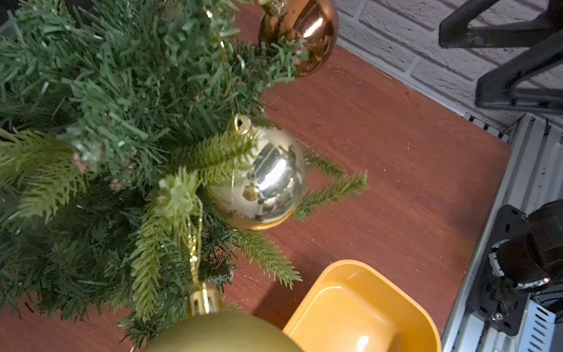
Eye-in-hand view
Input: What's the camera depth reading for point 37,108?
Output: The depth of point 37,108 is 15.6 cm.
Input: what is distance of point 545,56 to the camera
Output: The distance between the camera and point 545,56 comes out to 19.4 cm.
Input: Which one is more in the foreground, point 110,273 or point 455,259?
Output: Looking at point 110,273 and point 455,259, the camera sits closer to point 110,273.
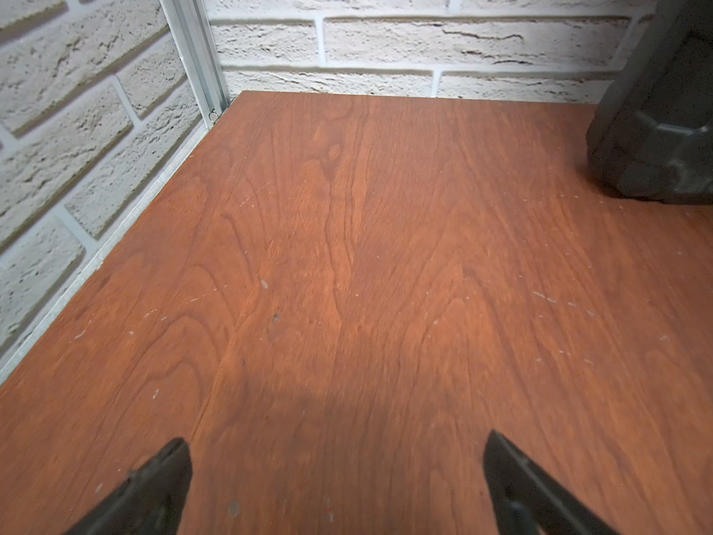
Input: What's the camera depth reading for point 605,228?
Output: The depth of point 605,228 is 22.7 cm.
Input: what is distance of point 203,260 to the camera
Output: The distance between the camera and point 203,260 comes out to 21.3 cm.
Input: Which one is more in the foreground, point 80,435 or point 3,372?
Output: Looking at point 80,435 and point 3,372, the camera sits closer to point 80,435.
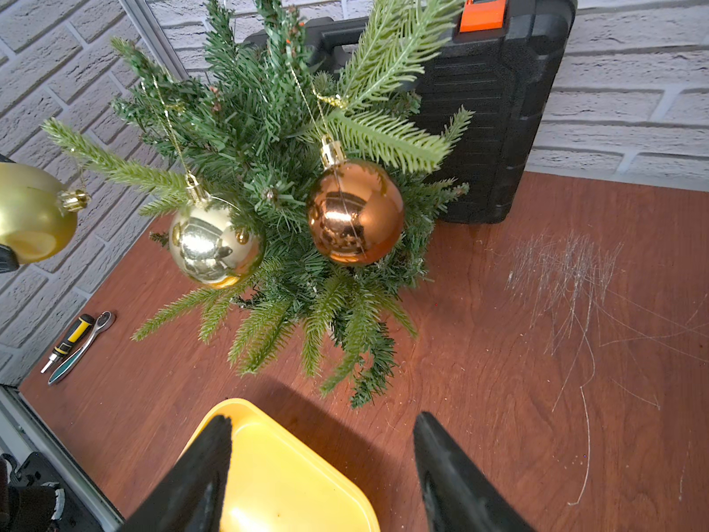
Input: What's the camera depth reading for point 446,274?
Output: The depth of point 446,274 is 47.0 cm.
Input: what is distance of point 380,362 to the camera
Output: The distance between the camera and point 380,362 comes out to 26.8 cm.
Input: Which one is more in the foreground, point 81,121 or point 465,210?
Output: Looking at point 81,121 and point 465,210, the camera sits closer to point 465,210.
